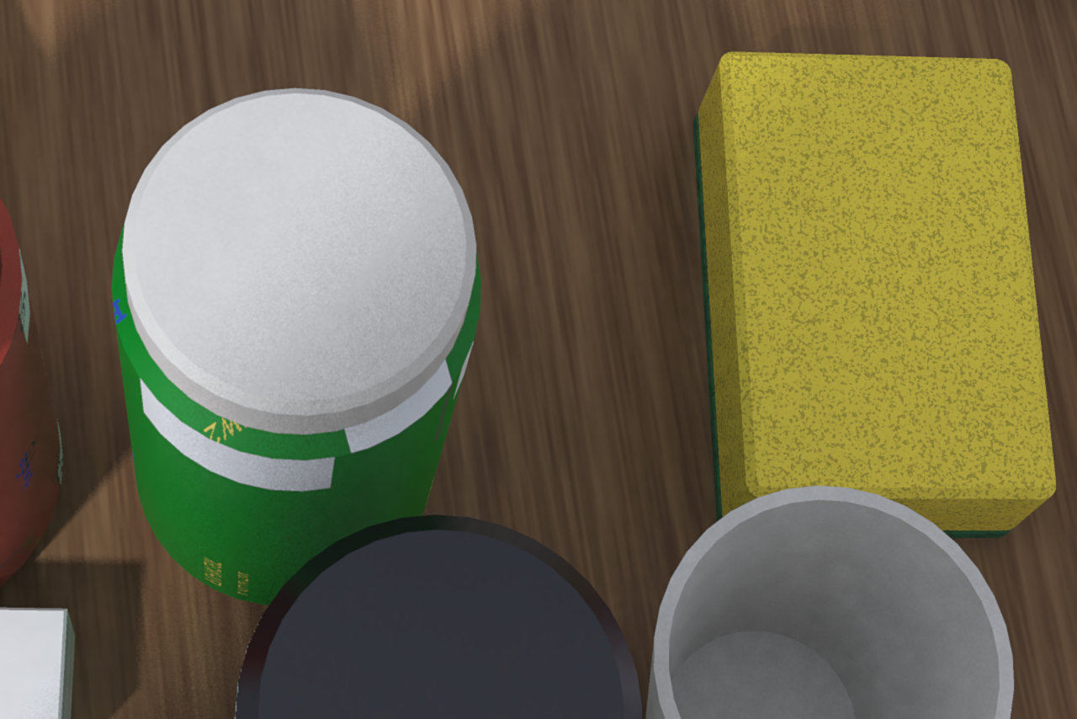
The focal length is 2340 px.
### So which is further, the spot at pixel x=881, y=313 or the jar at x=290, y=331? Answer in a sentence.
The spot at pixel x=881, y=313 is deeper.

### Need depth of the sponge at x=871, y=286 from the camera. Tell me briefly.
21.3 in from the camera.

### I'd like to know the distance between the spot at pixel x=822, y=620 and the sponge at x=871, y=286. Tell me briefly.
Around 3.1 in.

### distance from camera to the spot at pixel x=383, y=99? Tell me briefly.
22.9 in.

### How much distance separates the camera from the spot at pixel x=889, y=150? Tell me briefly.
Maybe 21.8 in.

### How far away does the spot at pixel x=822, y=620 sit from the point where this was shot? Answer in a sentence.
The depth is 20.9 in.

